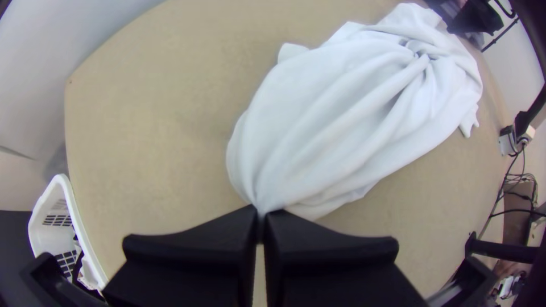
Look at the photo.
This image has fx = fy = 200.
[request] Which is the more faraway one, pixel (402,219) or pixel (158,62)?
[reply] pixel (158,62)
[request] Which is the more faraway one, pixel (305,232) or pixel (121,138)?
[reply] pixel (121,138)
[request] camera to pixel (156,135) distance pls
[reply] 0.231 m
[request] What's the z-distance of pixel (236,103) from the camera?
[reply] 0.233 m
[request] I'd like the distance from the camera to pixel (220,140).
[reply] 0.226 m
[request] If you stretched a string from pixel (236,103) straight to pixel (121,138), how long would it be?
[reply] 0.175 m
